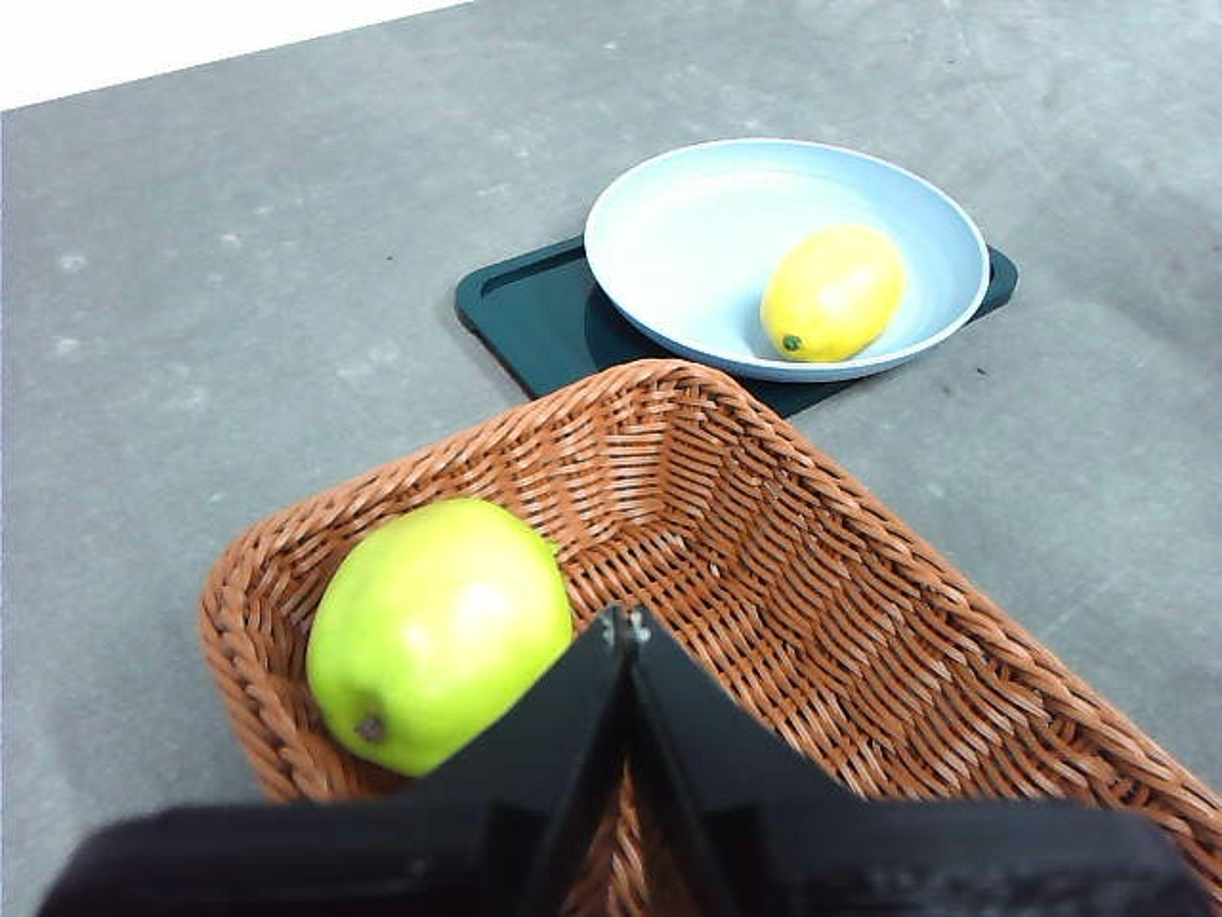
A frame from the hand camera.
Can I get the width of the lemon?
My estimate is 74 millimeters.
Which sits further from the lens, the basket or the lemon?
My answer is the lemon.
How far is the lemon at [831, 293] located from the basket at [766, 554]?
139 millimeters
